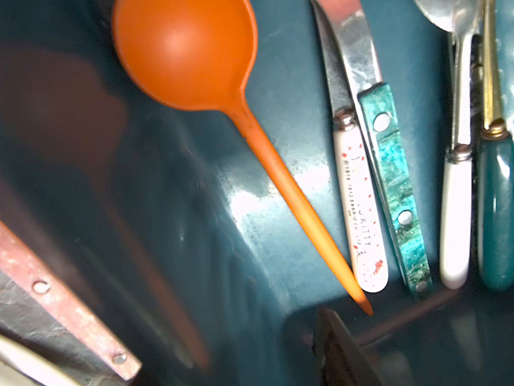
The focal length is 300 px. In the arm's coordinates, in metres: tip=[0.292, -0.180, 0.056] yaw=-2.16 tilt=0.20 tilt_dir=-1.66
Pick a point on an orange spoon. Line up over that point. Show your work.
Orange spoon: at (183, 22)
Going straight down, the gripper lands at: (240, 251)
Gap right in the image ~ -0.016 m
Gap up in the image ~ 0.085 m
Image right, in the arm's axes = (cos(yaw), sin(yaw)) = (cos(-2.16), sin(-2.16)) = (-0.556, -0.831)
Image up, in the arm's axes = (-sin(yaw), cos(yaw)) = (0.831, -0.556)
Move = gap right * image right + gap up * image up = -0.016 * (-0.556, -0.831) + 0.085 * (0.831, -0.556) = (0.080, -0.034) m
New position = tip + move = (0.292, -0.180) + (0.080, -0.034) = (0.372, -0.214) m
Distance to move = sqrt(0.080**2 + (-0.034)**2) = 0.087 m
Lined up already (within 0.02 m)? 0.087 >= 0.02, so no
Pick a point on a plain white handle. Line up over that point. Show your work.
Plain white handle: at (455, 244)
Going straight down, the gripper lands at: (240, 251)
Gap right in the image ~ 0.099 m
Gap up in the image ~ -0.004 m
Image right, in the arm's axes = (cos(yaw), sin(yaw)) = (cos(-2.16), sin(-2.16)) = (-0.556, -0.831)
Image up, in the arm's axes = (-sin(yaw), cos(yaw)) = (0.831, -0.556)
Move = gap right * image right + gap up * image up = 0.099 * (-0.556, -0.831) + (-0.004) * (0.831, -0.556) = (-0.058, -0.080) m
New position = tip + move = (0.292, -0.180) + (-0.058, -0.080) = (0.234, -0.260) m
Distance to move = sqrt((-0.058)**2 + (-0.080)**2) = 0.099 m
Lined up already (within 0.02 m)? 0.099 >= 0.02, so no
